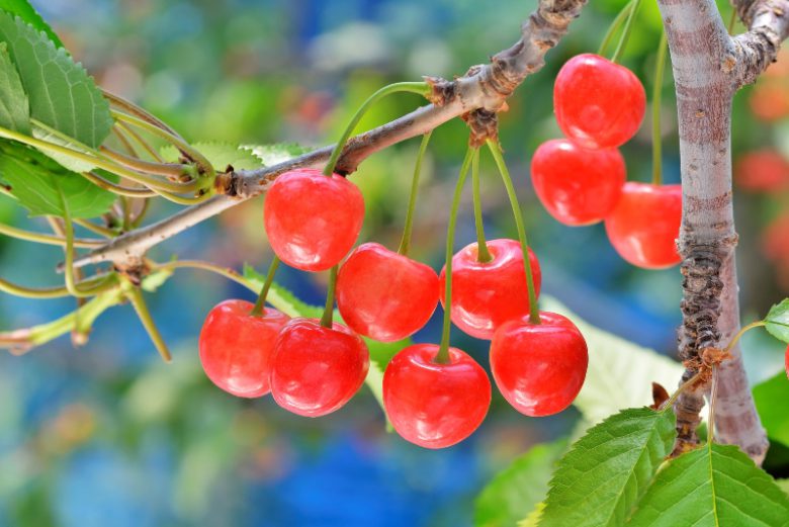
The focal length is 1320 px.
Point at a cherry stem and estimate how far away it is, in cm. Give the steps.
Location: (448, 264)
Opposite edges: (440, 363), (468, 149)
Span in pixels = sqrt((468 - 440)**2 + (363 - 149)**2) = 216 px
True span ~ 4.9 cm
Distance from the camera = focal length * true span / span in pixels = 1320 * 4.9 / 216 = 29.9 cm
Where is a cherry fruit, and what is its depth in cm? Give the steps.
Location: (539, 363)
Opposite edges: (539, 416), (540, 312)
Span in pixels = sqrt((540 - 539)**2 + (416 - 312)**2) = 104 px
True span ~ 2.3 cm
Distance from the camera = focal length * true span / span in pixels = 1320 * 2.3 / 104 = 29.2 cm
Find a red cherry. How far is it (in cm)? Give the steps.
Location: (435, 396)
Opposite edges: (383, 376), (485, 414)
Span in pixels = sqrt((485 - 383)**2 + (414 - 376)**2) = 109 px
True span ~ 2.4 cm
Distance from the camera = focal length * true span / span in pixels = 1320 * 2.4 / 109 = 29.1 cm
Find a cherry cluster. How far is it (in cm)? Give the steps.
Location: (393, 314)
Opposite edges: (214, 308), (585, 362)
Span in pixels = sqrt((585 - 214)**2 + (362 - 308)**2) = 375 px
True span ~ 8.5 cm
Distance from the camera = focal length * true span / span in pixels = 1320 * 8.5 / 375 = 29.9 cm
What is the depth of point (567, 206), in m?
0.360
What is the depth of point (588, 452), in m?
0.292
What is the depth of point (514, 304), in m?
0.313
